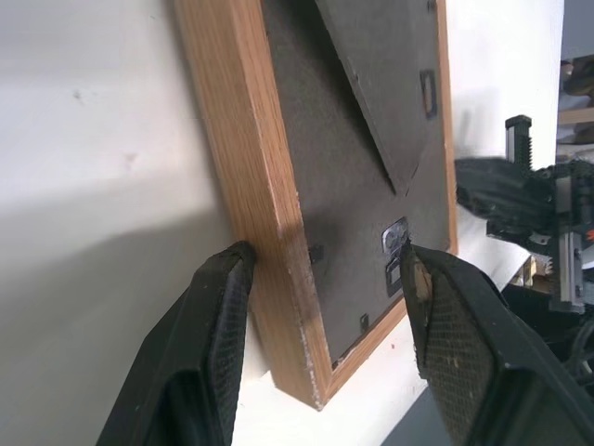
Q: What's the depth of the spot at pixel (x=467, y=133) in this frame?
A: 263 mm
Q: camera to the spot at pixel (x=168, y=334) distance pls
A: 71 mm
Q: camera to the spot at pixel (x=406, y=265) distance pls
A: 92 mm
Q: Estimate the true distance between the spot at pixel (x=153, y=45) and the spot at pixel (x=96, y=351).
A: 75 mm
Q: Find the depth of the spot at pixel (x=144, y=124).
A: 90 mm
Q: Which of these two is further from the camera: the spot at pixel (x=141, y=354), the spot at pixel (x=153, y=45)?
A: the spot at pixel (x=153, y=45)
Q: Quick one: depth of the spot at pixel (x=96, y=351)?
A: 85 mm
